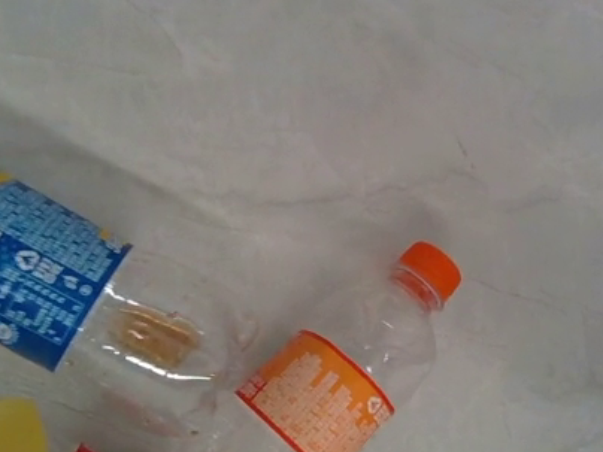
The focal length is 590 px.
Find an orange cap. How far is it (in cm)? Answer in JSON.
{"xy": [424, 258], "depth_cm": 27.5}
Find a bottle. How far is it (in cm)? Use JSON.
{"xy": [269, 445], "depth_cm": 22.6}
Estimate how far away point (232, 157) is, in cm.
29.2
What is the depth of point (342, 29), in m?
0.32
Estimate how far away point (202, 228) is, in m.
0.28
